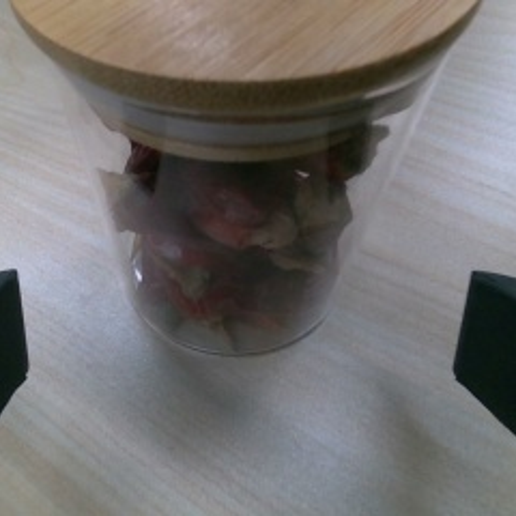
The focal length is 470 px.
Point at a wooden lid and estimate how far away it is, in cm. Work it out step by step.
Location: (218, 56)
Edge pixels: (52, 56), (437, 56)
Size in the image = 437 - 52 = 385 px
Physical size ≈ 4.6 cm
Depth = focal length * physical size / size in the image = 470 * 4.6 / 385 = 5.6 cm
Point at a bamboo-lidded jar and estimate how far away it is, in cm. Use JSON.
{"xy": [246, 112], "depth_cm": 5.3}
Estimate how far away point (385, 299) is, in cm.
12.9
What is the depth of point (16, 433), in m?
0.11
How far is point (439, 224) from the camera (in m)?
0.14
